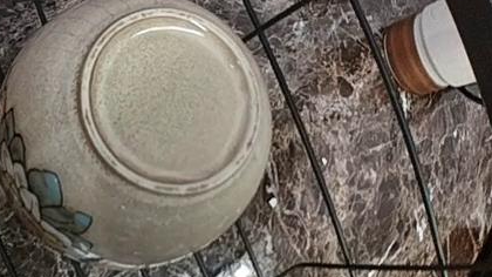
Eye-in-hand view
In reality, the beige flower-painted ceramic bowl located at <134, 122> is 9.4cm wide.
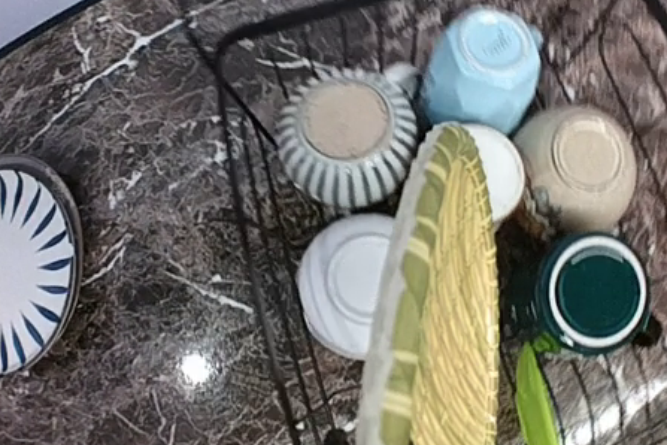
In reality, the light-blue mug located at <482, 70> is 7.1cm wide.
